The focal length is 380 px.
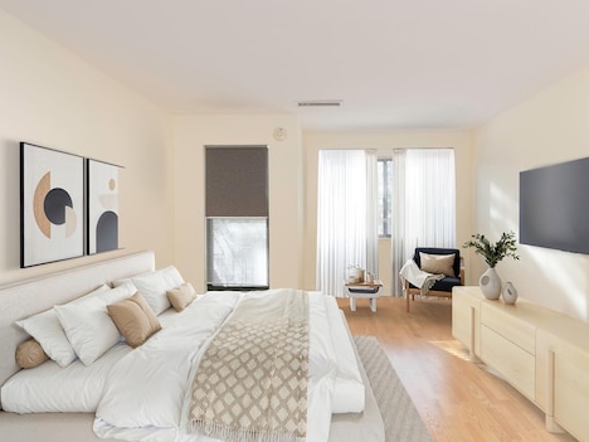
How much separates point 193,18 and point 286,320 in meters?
2.18

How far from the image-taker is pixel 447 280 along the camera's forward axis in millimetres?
5173

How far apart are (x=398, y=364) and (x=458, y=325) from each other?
83 cm

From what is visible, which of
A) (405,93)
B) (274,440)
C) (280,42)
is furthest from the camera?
(405,93)

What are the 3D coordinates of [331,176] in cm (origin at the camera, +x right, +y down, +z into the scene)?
(60, -71, 609)

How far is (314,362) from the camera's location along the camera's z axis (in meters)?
2.25

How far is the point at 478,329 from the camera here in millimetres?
3487

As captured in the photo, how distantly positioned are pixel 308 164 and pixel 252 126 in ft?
4.47

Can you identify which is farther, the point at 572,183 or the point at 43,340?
the point at 572,183

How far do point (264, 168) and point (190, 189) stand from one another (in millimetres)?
1032

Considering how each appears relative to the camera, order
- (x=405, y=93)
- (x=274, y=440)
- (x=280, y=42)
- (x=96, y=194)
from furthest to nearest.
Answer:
(x=405, y=93)
(x=96, y=194)
(x=280, y=42)
(x=274, y=440)

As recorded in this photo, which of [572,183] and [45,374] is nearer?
[45,374]

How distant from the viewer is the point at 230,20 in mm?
2532

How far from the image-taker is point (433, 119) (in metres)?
5.11

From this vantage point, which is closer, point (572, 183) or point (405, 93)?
point (572, 183)

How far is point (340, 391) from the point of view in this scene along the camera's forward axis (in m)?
2.11

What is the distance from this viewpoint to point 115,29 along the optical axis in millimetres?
2685

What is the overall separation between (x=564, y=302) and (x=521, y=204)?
1.14 metres

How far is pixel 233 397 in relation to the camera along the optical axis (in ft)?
6.75

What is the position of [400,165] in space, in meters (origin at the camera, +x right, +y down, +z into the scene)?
(1.69, -0.88, 6.02)

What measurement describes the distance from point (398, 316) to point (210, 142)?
3.40m

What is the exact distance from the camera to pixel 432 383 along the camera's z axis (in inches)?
124

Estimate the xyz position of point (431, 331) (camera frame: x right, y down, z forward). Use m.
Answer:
(1.61, 1.30, 4.49)
